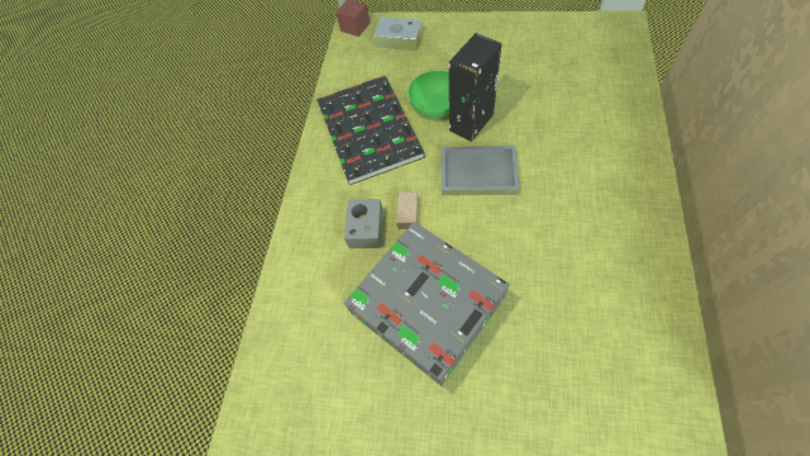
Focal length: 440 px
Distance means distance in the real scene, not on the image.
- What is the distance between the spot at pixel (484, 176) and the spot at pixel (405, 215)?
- about 0.15 meters
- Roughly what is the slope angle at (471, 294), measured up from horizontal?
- about 0 deg
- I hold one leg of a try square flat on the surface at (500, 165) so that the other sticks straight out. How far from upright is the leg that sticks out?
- about 0 deg
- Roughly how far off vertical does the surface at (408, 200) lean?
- about 90 deg
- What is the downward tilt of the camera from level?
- about 62 deg
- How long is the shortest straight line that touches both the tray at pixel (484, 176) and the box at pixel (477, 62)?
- about 0.02 meters
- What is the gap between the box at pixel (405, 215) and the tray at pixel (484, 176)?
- about 0.04 meters
